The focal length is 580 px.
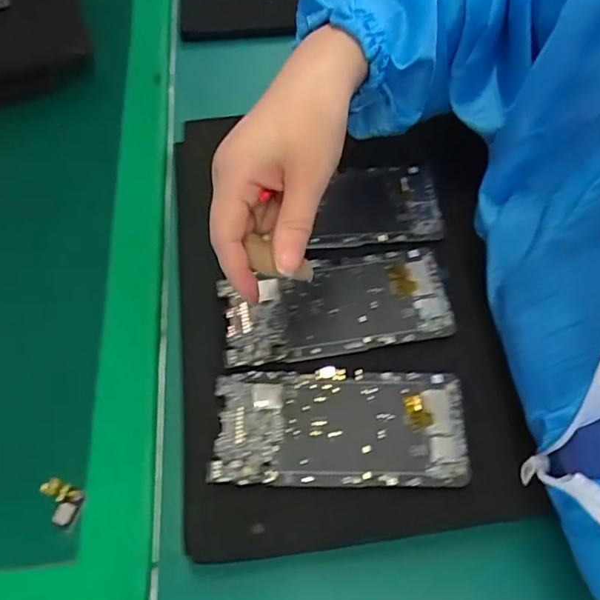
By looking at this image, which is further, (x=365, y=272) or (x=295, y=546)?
(x=365, y=272)

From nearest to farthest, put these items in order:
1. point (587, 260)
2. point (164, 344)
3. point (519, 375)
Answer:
point (587, 260)
point (519, 375)
point (164, 344)

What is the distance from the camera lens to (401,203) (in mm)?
443

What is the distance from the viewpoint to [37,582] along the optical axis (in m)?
0.352

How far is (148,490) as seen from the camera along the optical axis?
1.274 feet

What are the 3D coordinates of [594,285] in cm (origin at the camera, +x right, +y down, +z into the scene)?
(14.9, -0.7, 28.9)

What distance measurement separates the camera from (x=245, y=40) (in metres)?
0.584

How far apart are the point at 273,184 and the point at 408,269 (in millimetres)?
147

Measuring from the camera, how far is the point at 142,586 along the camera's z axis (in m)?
0.351

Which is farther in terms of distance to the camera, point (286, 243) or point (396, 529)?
point (396, 529)

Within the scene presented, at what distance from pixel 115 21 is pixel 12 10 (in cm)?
10.3

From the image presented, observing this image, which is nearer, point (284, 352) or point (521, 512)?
point (521, 512)

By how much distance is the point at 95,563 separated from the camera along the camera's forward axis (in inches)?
14.03

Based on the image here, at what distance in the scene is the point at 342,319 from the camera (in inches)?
15.76

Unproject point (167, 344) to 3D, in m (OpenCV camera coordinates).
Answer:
(-0.100, 0.033, 0.444)

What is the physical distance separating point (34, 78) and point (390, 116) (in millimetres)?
351

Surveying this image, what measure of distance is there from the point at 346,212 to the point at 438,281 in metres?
0.086

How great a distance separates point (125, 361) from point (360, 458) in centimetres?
18.8

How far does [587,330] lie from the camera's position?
29.2 centimetres

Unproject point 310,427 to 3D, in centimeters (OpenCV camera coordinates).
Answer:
(0.6, 8.0, 36.7)

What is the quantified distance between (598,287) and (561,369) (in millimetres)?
48

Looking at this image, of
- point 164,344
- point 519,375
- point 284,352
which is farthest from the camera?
point 164,344

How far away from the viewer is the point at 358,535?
0.345 m
